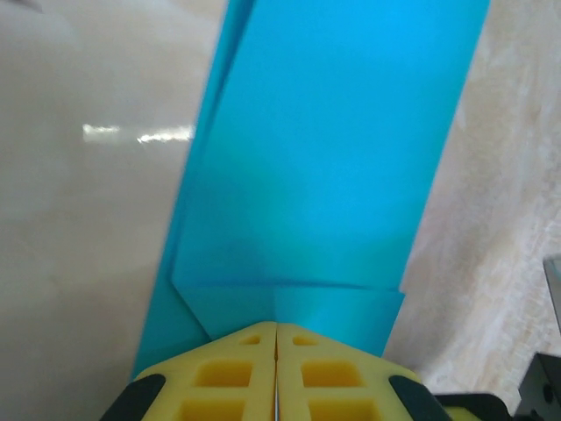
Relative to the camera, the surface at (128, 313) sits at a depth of 6.9 centimetres.
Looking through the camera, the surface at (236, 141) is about 7.3 centimetres away.
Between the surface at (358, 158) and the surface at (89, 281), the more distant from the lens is the surface at (358, 158).
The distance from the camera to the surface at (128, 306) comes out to 6.9 centimetres.
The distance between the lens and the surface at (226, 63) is 6.8 centimetres.
